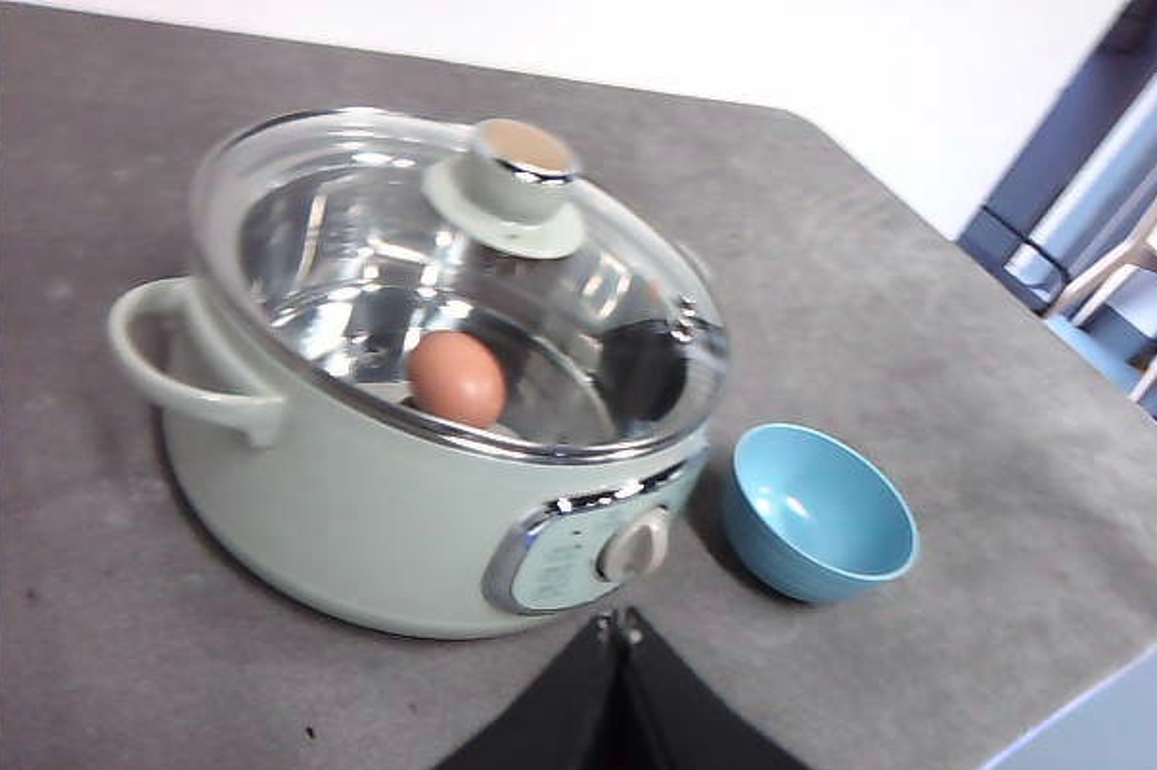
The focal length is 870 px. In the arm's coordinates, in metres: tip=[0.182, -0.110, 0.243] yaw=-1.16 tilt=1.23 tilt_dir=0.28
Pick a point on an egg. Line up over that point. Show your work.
Egg: pixel (456, 376)
Where the gripper would land: below the image
Gap right in the image ≈ -0.025 m
Gap up in the image ≈ 0.261 m
Image right, in the arm's axes = (cos(yaw), sin(yaw)) = (cos(-1.16), sin(-1.16)) = (0.399, -0.917)
Image up, in the arm's axes = (-sin(yaw), cos(yaw)) = (0.917, 0.399)
Move = gap right · image right + gap up · image up = -0.025 · (0.399, -0.917) + 0.261 · (0.917, 0.399) = (0.229, 0.127) m
Target = tip + move = (0.182, -0.110) + (0.229, 0.127) = (0.411, 0.017) m
Distance to move = √(0.229² + 0.127²) = 0.262 m
Lined up before the move (within 0.02 m)? 0.262 ≥ 0.02, so no
